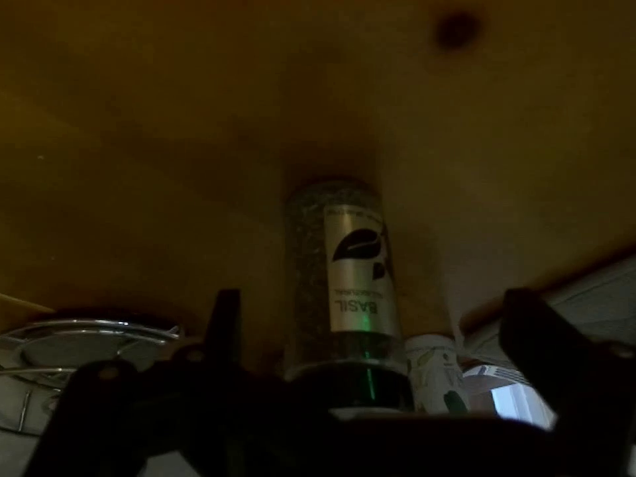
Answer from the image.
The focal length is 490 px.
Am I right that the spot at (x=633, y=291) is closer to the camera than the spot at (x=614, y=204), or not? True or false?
false

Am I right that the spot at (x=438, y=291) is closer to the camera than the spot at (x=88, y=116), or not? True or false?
false

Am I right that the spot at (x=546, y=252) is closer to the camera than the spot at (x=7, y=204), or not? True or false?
false

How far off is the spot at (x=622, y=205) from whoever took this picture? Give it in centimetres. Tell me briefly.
About 22cm from the camera.

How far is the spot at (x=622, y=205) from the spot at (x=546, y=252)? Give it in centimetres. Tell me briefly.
4cm or so.

